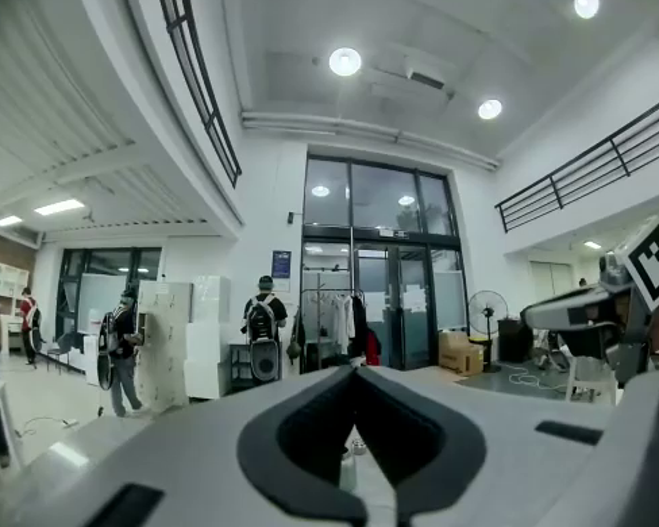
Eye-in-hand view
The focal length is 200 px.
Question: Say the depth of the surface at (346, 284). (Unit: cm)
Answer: 364.1 centimeters

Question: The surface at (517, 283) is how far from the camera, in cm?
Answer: 393.0 centimeters

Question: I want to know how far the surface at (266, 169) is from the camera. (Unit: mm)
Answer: 3650 millimeters

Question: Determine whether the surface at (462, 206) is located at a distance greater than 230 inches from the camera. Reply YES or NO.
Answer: NO

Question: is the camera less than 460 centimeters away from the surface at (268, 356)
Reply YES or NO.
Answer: YES

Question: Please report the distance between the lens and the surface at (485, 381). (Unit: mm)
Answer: 2265 millimeters

